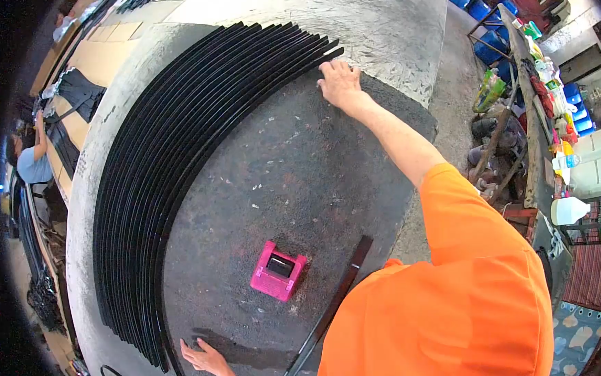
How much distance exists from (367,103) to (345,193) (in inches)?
8.14

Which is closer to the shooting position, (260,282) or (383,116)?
(383,116)

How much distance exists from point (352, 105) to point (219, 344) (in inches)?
27.48

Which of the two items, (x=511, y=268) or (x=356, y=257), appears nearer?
(x=511, y=268)

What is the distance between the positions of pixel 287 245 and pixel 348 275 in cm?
16.1

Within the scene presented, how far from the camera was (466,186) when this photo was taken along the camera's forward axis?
228mm

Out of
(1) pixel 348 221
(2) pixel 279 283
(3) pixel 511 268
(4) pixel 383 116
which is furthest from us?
(1) pixel 348 221

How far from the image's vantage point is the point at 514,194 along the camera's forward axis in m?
1.203

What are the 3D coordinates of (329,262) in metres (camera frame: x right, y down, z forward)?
(0.065, 0.172, 0.463)

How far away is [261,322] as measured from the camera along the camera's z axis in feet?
1.474

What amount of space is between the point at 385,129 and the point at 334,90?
0.155 metres

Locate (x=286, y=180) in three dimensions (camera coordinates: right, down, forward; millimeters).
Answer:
(-31, -17, 482)

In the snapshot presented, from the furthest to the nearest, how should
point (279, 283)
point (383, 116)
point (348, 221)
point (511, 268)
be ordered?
point (348, 221) → point (279, 283) → point (383, 116) → point (511, 268)

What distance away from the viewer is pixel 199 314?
0.454 meters

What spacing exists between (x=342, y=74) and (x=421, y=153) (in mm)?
257

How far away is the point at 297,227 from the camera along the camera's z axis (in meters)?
0.475

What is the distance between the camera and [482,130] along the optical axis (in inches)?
48.37

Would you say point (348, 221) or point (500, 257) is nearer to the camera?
point (500, 257)

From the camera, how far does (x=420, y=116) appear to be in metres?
0.489

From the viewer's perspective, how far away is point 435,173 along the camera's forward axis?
0.270 metres

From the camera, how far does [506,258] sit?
0.109m

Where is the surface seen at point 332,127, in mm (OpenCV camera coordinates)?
(76, -147, 494)

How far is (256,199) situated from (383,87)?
1.443 ft
